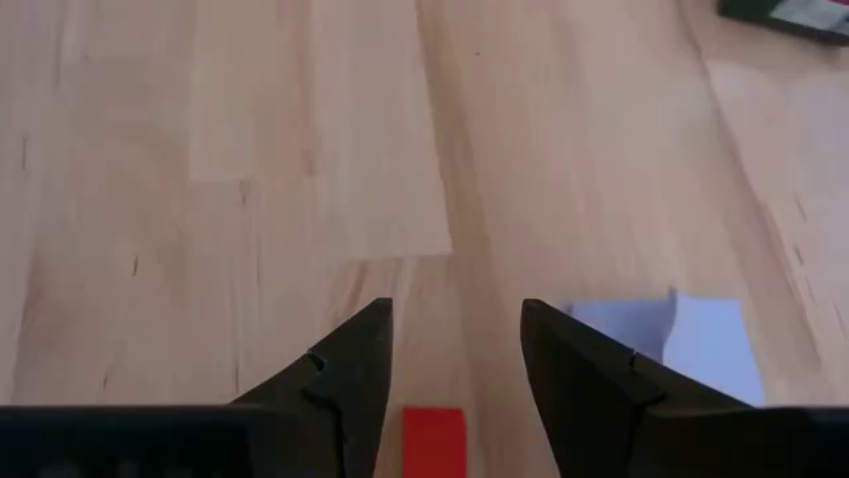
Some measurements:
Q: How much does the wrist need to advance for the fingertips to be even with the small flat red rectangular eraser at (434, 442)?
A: 0.7 centimeters
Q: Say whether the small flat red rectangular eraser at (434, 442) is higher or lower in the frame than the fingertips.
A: lower
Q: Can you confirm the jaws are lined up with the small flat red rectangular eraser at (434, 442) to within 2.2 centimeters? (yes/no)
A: no
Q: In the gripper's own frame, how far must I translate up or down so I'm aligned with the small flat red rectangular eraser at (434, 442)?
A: 4.9 centimeters down
